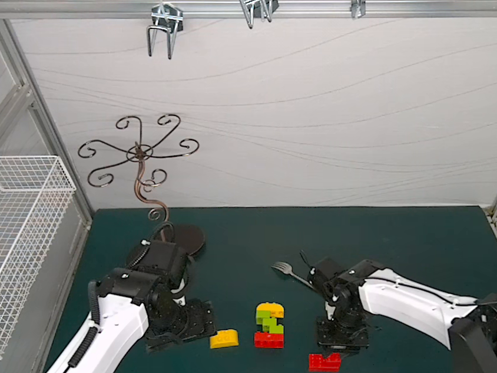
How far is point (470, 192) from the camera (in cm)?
125.1
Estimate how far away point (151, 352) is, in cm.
75.3
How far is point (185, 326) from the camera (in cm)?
72.2
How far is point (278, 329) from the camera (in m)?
0.972
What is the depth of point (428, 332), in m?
0.592
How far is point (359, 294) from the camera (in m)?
0.686
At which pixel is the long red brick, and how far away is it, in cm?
(320, 363), 92.2 cm
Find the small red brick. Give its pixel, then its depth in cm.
(264, 340), 95.9 cm
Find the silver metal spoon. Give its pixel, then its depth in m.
(285, 268), 1.102 m
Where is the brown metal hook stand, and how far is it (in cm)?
(189, 240), 113.9 cm
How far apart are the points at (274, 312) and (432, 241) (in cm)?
49.8
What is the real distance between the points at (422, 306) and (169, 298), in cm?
35.8
